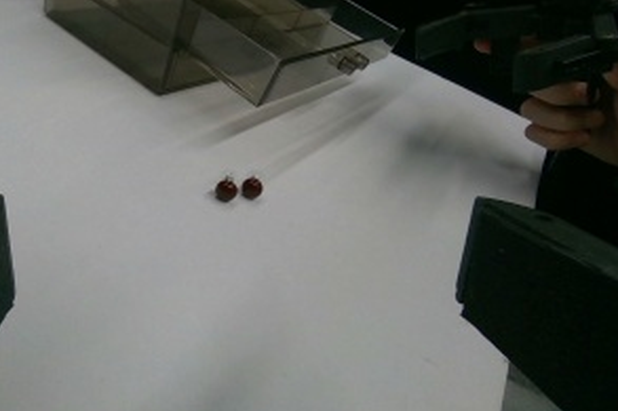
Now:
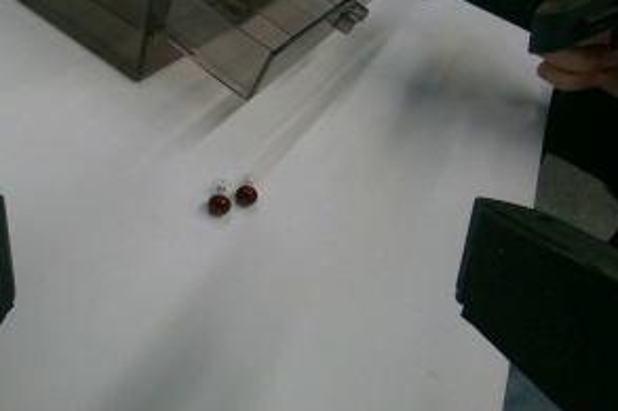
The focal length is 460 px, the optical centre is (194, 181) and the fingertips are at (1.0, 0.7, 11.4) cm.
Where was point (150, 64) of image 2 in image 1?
[173, 80]
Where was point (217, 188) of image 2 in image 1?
[225, 177]
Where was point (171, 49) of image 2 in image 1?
[194, 71]
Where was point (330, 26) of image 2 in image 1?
[334, 68]
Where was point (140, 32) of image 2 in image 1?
[167, 49]
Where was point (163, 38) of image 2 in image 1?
[187, 59]
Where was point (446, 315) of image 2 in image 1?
[444, 315]
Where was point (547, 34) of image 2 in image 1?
[528, 74]
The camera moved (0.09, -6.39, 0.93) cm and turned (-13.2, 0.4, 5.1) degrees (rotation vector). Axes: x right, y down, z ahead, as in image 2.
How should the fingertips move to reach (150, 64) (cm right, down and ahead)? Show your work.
Same point in image 1: (173, 80)
Lens distortion: small
With the camera's turn undone = (173, 80) rotated by (13.2, -0.4, -5.1) degrees = (153, -36)
Parallax in y = -36 - 64 = -100 px
Pixels from centre = -36 - 181 = -217 px
Depth = (focal length * move down - pixels from centre * move ahead) / parallax = (460 * (-6.39) - (-217) * 0.93) / (-100) = (-2939.4 - (-201.81)) / (-100) = -2737.59 / (-100) = 27.4 cm
Right of the camera = (x - centre x) * depth / focal length = (150 - 194) * 27.4 / 460 = -2.6 cm
Down from the camera = (y - centre y) * depth / focal length = (64 - 181) * 27.4 / 460 = -7.0 cm
From the fingertips = (right, down, depth) - fingertips = (-2.6, -7.0, 27.4) - (1.0, 0.7, 11.4) = (-3.6, -7.7, 16.0) cm
Between the fingers? no
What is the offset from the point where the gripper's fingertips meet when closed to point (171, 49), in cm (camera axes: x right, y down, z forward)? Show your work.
Same point in image 1: (194, 71)
Lens distortion: small
With the camera's turn undone = (194, 71) rotated by (13.2, -0.4, -5.1) degrees = (175, -49)
Parallax in y = -49 - 49 = -98 px
Pixels from centre = -49 - 181 = -230 px
Depth = (focal length * move down - pixels from centre * move ahead) / parallax = (460 * (-6.39) - (-230) * 0.93) / (-98) = (-2939.4 - (-213.9)) / (-98) = -2725.5 / (-98) = 27.8 cm
Right of the camera = (x - centre x) * depth / focal length = (171 - 194) * 27.8 / 460 = -1.4 cm
Down from the camera = (y - centre y) * depth / focal length = (49 - 181) * 27.8 / 460 = -8.0 cm
From the fingertips = (right, down, depth) - fingertips = (-1.4, -8.0, 27.8) - (1.0, 0.7, 11.4) = (-2.4, -8.7, 16.4) cm
Between the fingers? no
